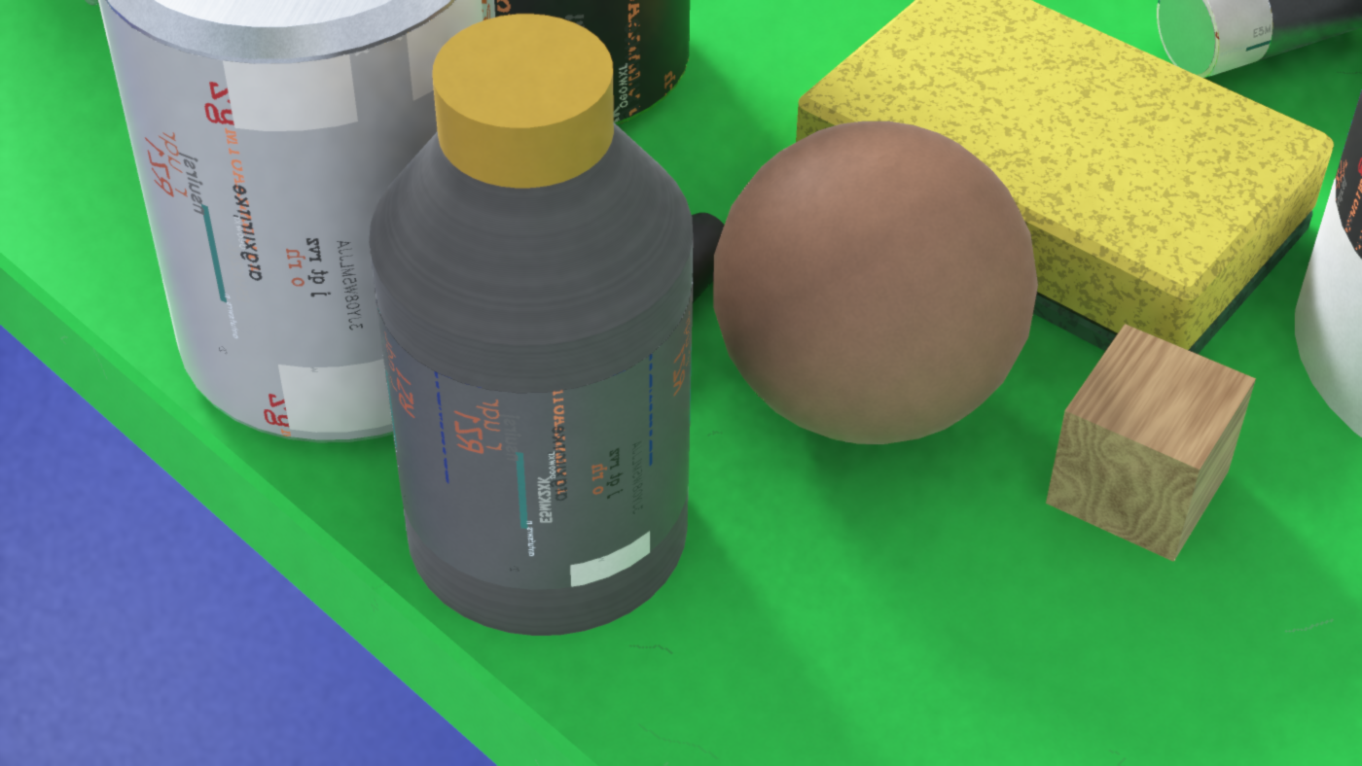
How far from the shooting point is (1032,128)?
492 mm

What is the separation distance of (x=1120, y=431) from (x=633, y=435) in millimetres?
101

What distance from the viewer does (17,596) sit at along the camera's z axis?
1416mm

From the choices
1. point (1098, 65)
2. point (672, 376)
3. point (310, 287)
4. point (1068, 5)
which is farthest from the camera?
point (1068, 5)

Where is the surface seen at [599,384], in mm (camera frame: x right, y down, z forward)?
(-14, 0, 380)

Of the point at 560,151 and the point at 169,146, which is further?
the point at 169,146

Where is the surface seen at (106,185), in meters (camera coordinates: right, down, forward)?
(-0.137, -0.047, 0.518)

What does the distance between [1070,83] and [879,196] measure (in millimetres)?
104

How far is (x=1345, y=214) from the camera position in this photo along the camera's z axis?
0.451 meters

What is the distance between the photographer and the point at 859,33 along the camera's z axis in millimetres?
561

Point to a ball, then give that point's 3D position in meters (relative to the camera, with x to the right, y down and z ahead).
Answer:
[875, 282], at (0.037, -0.019, 0.417)

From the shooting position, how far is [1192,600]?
1.432ft

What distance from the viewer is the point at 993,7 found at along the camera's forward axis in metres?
0.523

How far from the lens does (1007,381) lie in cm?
47.7

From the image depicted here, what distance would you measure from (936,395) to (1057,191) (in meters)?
0.074

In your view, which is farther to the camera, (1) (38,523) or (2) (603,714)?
(1) (38,523)

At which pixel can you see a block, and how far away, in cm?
(1148, 440), 42.7 cm

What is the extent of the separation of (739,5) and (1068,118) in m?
0.110

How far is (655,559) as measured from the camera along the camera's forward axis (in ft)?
1.405
